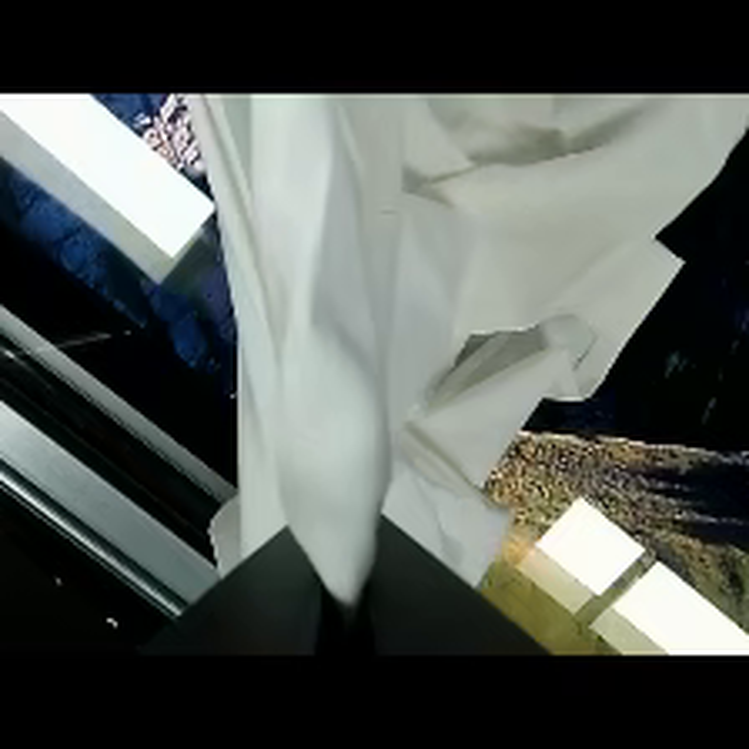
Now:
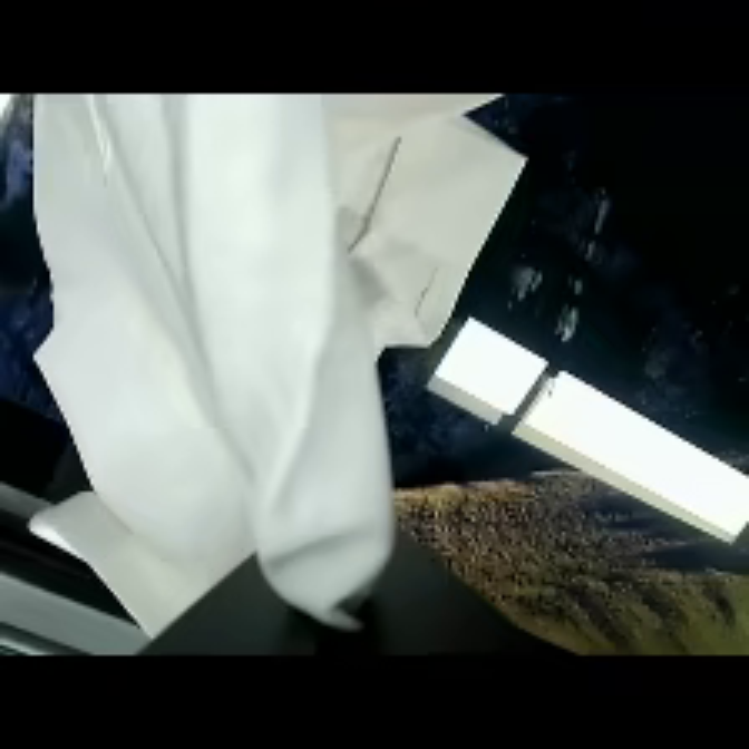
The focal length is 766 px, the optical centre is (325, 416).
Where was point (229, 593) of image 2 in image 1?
on the gripper
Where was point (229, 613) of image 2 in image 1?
on the gripper
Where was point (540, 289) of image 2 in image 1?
[675, 358]
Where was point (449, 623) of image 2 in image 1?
on the gripper
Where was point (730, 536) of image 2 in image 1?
out of view
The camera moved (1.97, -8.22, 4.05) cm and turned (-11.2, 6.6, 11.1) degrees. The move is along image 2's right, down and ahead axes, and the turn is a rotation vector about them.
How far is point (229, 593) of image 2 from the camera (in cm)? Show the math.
In image 1: it moves with the camera, so can't triangulate
Depth ≈ 14.4 cm
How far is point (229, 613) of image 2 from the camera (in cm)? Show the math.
In image 1: it moves with the camera, so can't triangulate
Depth ≈ 13.6 cm
